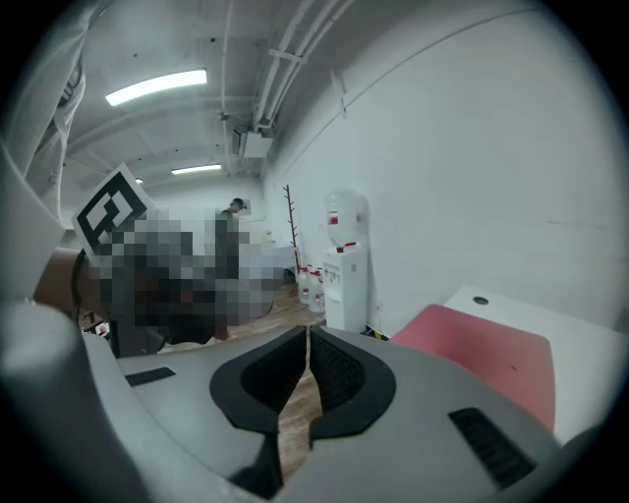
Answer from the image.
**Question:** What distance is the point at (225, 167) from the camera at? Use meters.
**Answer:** 3.393m

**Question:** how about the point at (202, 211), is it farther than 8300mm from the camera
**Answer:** No

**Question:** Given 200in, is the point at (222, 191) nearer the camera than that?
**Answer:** Yes

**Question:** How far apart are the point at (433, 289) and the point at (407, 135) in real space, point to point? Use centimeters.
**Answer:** 96.2cm

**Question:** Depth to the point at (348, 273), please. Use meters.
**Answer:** 1.104m

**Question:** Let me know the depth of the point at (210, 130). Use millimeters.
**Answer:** 2079mm

